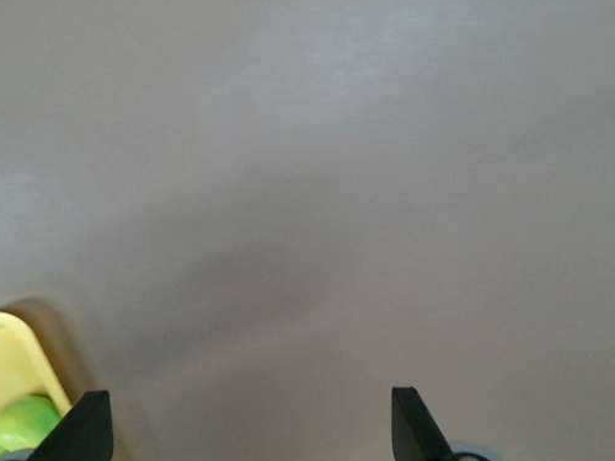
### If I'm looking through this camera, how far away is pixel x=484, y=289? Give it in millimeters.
503 millimeters

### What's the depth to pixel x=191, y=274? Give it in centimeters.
49.6 centimeters

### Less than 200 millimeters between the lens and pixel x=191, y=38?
No

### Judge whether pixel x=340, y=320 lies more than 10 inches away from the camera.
Yes

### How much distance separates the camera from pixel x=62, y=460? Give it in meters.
0.113 meters

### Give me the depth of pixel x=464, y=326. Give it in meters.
0.513 meters

